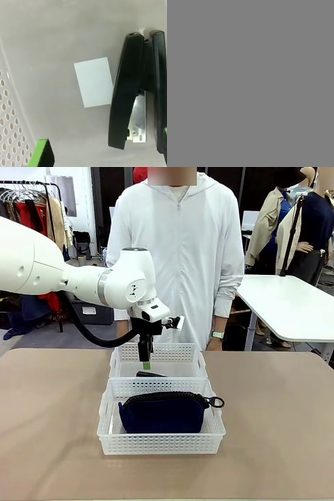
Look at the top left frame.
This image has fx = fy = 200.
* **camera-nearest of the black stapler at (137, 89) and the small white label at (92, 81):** black stapler
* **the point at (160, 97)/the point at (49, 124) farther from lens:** point at (49, 124)
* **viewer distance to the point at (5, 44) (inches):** 8.4
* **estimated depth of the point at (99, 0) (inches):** 7.3
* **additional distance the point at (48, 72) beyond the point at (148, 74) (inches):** 1.7
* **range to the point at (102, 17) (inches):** 7.5
